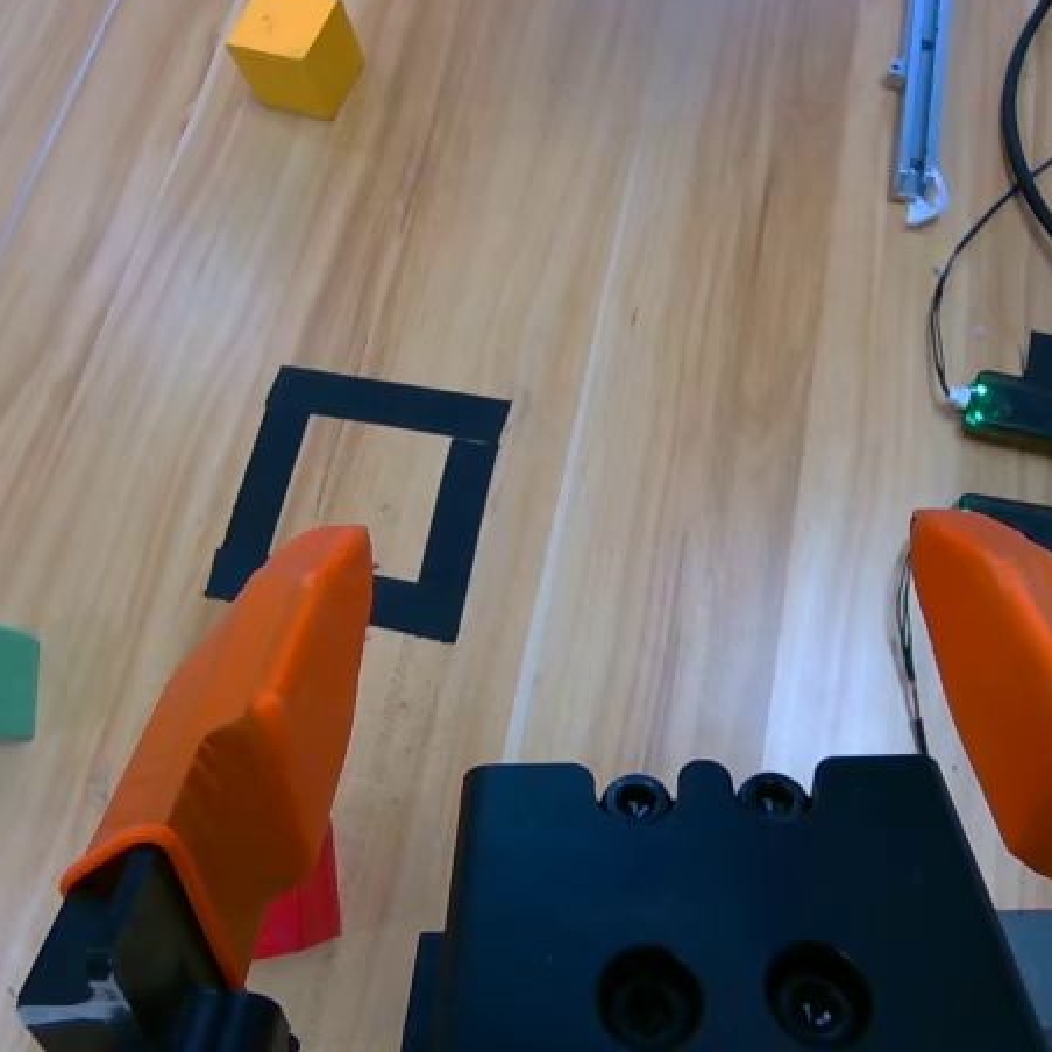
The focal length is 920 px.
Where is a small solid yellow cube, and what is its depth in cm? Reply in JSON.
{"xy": [296, 50], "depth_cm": 39.8}
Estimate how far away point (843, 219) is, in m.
0.394
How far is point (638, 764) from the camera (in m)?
0.326
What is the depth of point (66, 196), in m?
0.430
